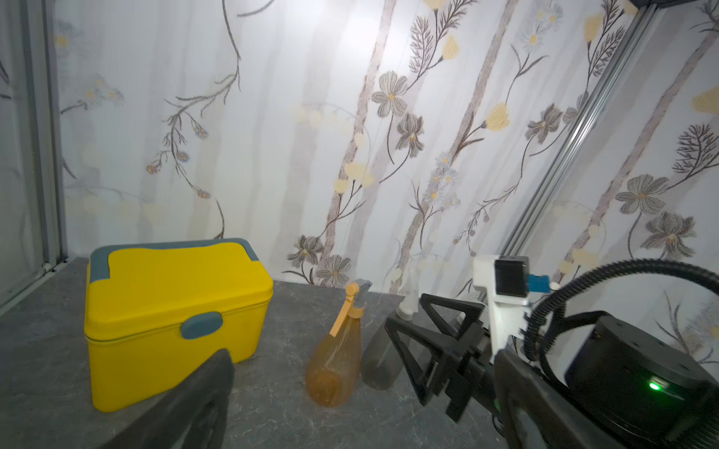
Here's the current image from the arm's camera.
Is the camera closer to the spot at pixel x=244, y=158 than to the spot at pixel x=261, y=411? -> nope
Which is closer to the camera if you compare the spot at pixel x=367, y=21 and the spot at pixel x=535, y=152? Tell me briefly. -> The spot at pixel x=367, y=21.
In this picture, how far from the camera is the grey bottle near x=375, y=361? A rough figure will do. Tell me briefly. -> Roughly 48 cm from the viewpoint.
Tell me the distance from the camera to the spot at pixel x=396, y=288. A rough figure will do. Tell me briefly. -> I'd estimate 82 cm.
Give the 3D distance separating the spot at pixel x=261, y=411 and the grey bottle near x=375, y=361. A rough figure will do. Tell me briefly. -> roughly 20 cm
